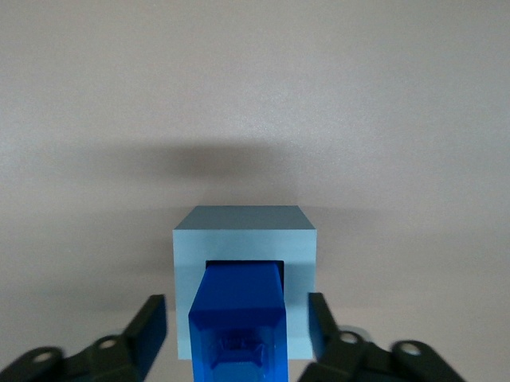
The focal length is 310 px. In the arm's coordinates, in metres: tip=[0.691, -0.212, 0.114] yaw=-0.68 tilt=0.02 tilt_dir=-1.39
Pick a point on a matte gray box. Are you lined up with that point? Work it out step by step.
Matte gray box: pixel (243, 238)
Where the gripper would land: (239, 296)
Offset right in the image ≈ 0.001 m
Offset up in the image ≈ 0.018 m
Image right, in the arm's axes = (cos(yaw), sin(yaw)) = (cos(-0.68), sin(-0.68)) = (0.778, -0.629)
Image up, in the arm's axes = (-sin(yaw), cos(yaw)) = (0.629, 0.778)
Move = offset right × image right + offset up × image up = 0.001 × (0.778, -0.629) + 0.018 × (0.629, 0.778) = (0.012, 0.013) m
New position = tip + move = (0.691, -0.212) + (0.012, 0.013) = (0.703, -0.199) m
Length of the move = √(0.012² + 0.013²) = 0.018 m
Lined up (within 0.02 m)? 0.018 < 0.02, so yes
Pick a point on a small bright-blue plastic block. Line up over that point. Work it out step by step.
Small bright-blue plastic block: pixel (238, 318)
Where the gripper would land: (239, 296)
Offset right in the image ≈ 0.000 m
Offset up in the image ≈ -0.004 m
Image right, in the arm's axes = (cos(yaw), sin(yaw)) = (cos(-0.68), sin(-0.68)) = (0.778, -0.629)
Image up, in the arm's axes = (-sin(yaw), cos(yaw)) = (0.629, 0.778)
Move = offset right × image right + offset up × image up = 0.000 × (0.778, -0.629) + (-0.004) × (0.629, 0.778) = (-0.003, -0.003) m
New position = tip + move = (0.691, -0.212) + (-0.003, -0.003) = (0.688, -0.215) m
Length of the move = √((-0.003)² + (-0.003)²) = 0.004 m
Lined up to begin with (within 0.02 m)? 0.004 < 0.02, so yes
